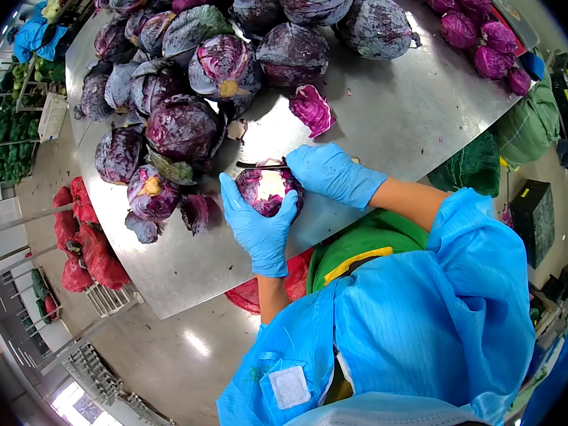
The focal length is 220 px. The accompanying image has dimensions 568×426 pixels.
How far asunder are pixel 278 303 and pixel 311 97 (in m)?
0.38

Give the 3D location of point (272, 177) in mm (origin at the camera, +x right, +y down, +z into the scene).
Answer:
(-17, -56, 336)

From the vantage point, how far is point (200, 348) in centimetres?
177.4

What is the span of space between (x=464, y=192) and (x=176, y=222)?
600 mm

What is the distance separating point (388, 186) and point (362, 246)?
16.4cm

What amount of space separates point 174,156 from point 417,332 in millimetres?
452

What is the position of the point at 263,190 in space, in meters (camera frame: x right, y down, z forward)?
(-0.031, -0.034, 0.329)

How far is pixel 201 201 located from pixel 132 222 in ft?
0.82

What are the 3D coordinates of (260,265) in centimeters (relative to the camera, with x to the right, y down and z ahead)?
(-3.7, 8.1, 33.4)

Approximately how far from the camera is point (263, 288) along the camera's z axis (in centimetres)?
34.6

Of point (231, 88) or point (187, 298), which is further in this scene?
point (187, 298)

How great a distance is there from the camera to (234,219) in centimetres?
33.9

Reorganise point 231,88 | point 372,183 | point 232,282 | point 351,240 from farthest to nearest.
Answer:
point 232,282
point 351,240
point 231,88
point 372,183

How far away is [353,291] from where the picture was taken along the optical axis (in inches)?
8.81

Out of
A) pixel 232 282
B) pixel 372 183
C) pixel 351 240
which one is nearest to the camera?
pixel 372 183

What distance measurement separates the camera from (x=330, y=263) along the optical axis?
431mm

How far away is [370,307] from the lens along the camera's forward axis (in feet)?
0.66

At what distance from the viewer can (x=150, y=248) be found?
548 mm

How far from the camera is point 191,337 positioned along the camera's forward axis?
1.76 m

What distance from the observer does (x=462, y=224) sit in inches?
7.66

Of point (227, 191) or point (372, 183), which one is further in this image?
point (227, 191)

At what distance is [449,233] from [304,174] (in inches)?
8.51

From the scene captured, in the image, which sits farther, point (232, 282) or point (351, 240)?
point (232, 282)
